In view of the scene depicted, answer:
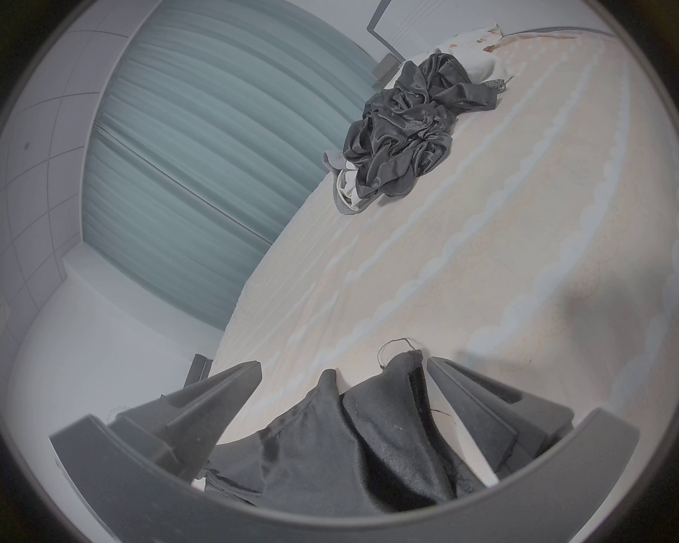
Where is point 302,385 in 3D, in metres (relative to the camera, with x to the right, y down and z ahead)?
(-0.044, 0.137, 0.197)

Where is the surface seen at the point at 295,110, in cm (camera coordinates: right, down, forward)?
(-32.2, -117.1, 103.9)

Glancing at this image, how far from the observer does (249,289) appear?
102.6 centimetres

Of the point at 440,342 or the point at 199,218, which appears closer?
the point at 440,342

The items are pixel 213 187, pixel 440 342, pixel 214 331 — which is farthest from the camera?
pixel 214 331

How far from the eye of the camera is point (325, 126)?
1141 millimetres

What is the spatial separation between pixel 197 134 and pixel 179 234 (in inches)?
37.00

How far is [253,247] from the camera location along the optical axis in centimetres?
162.3

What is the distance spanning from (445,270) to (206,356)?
2751 mm

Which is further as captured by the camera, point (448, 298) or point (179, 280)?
point (179, 280)

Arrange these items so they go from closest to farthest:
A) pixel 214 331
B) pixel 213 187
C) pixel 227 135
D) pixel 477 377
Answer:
pixel 477 377, pixel 227 135, pixel 213 187, pixel 214 331

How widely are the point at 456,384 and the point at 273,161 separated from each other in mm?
1577

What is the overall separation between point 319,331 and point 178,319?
8.742 feet

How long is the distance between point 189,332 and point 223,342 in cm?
160.1

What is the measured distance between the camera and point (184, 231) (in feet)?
4.60

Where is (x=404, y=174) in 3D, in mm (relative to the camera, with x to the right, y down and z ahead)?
(94, -140, 236)

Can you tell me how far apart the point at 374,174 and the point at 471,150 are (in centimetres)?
13.7

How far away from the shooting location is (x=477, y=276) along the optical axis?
0.373ft

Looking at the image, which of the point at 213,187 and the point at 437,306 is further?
the point at 213,187

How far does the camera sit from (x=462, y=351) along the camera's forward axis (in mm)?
98

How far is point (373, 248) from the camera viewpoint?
238mm

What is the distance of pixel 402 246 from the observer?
0.641ft

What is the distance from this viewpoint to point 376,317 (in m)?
0.17
